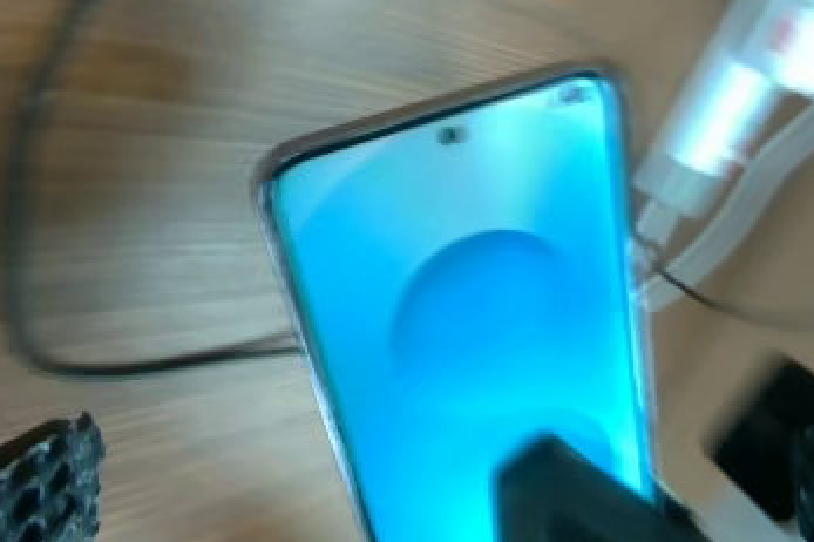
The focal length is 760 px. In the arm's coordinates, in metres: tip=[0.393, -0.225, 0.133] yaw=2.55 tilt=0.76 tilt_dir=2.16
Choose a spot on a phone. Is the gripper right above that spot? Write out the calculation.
Phone: pixel (446, 205)
Going straight down, the gripper lands at: (45, 20)
Error right in the image ~ 0.037 m
Error up in the image ~ -0.010 m
Image right, in the arm's axes = (cos(yaw), sin(yaw)) = (cos(2.55), sin(2.55)) = (-0.830, 0.558)
Image up, in the arm's axes = (-sin(yaw), cos(yaw)) = (-0.558, -0.830)
Move = error right * image right + error up * image up = 0.037 * (-0.830, 0.558) + (-0.010) * (-0.558, -0.830) = (-0.025, 0.029) m
Target = tip + move = (0.393, -0.225) + (-0.025, 0.029) = (0.368, -0.196) m
Length of the move = sqrt((-0.025)**2 + 0.029**2) = 0.038 m
Lined up (within 0.02 m)? 0.038 >= 0.02, so no
